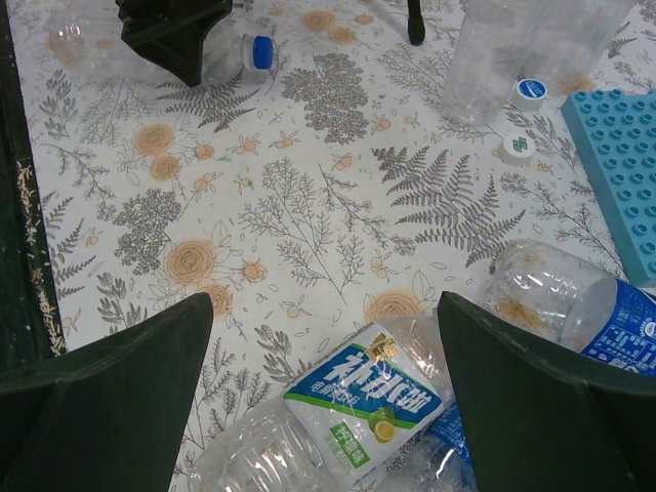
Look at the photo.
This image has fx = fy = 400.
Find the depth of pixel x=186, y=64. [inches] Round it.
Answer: The camera is 15 inches from pixel x=186, y=64.
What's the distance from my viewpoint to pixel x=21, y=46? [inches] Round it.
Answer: Around 19 inches.
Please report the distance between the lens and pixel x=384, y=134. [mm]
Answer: Estimated at 386 millimetres.
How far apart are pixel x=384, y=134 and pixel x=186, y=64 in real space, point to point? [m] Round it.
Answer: That's roughly 0.20 metres.
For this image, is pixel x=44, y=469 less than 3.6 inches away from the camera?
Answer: Yes.
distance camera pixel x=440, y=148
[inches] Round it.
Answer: I'd estimate 15 inches.
